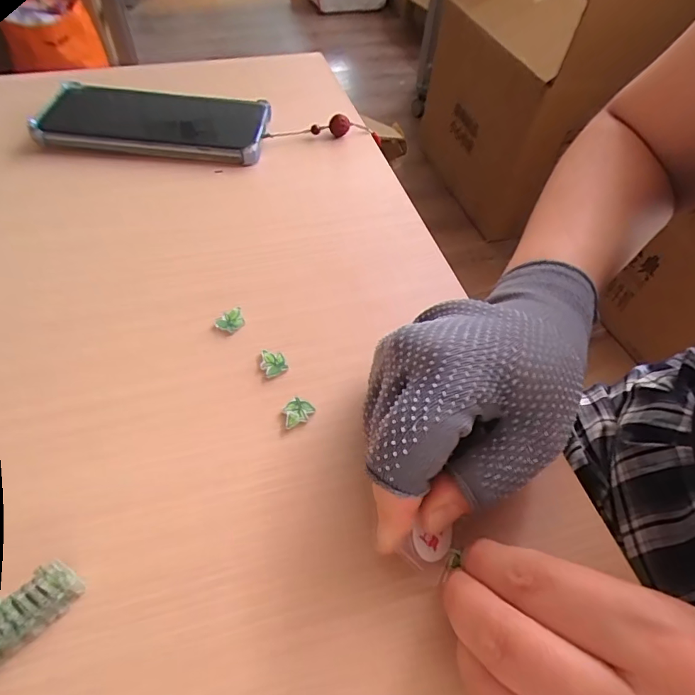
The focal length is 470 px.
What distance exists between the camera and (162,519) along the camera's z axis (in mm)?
199

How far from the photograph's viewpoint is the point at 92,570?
0.19m

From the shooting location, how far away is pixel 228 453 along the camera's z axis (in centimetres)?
22.0

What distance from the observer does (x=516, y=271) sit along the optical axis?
0.792 ft

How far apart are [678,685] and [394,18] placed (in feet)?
9.12

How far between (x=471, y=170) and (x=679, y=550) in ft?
4.31

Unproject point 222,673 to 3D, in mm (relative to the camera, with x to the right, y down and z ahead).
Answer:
(-45, 116, 167)

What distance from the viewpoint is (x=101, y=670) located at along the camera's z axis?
167mm

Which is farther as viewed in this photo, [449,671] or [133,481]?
[133,481]

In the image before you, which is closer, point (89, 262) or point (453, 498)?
point (453, 498)

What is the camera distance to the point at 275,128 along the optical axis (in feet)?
1.40

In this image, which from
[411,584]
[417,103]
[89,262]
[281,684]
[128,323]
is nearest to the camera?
[281,684]

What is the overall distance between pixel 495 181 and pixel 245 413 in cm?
135.8

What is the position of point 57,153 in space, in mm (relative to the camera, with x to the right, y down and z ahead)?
(-220, -147, 357)

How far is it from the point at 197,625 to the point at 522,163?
146.1cm

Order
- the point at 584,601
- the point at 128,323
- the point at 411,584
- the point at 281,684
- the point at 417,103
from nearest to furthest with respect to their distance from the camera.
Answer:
the point at 584,601
the point at 281,684
the point at 411,584
the point at 128,323
the point at 417,103

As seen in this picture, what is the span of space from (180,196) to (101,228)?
56 mm

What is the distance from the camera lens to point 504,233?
1.42 metres

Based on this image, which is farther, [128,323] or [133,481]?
[128,323]

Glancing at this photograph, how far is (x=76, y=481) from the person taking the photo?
20.7 cm

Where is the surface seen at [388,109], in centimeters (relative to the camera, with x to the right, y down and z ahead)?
(18.3, -106.6, 211.0)

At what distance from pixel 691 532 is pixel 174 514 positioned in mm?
315

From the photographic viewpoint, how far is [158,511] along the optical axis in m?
0.20
